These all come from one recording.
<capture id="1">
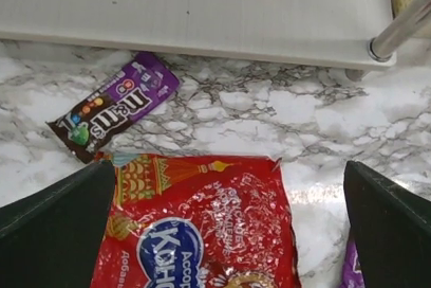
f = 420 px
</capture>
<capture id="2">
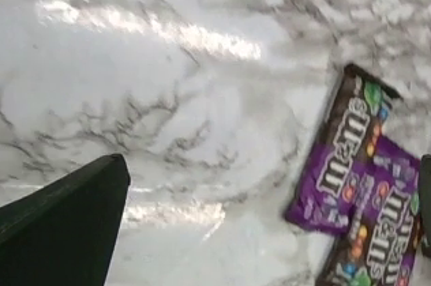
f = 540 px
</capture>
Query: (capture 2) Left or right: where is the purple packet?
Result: right
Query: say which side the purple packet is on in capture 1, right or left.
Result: left
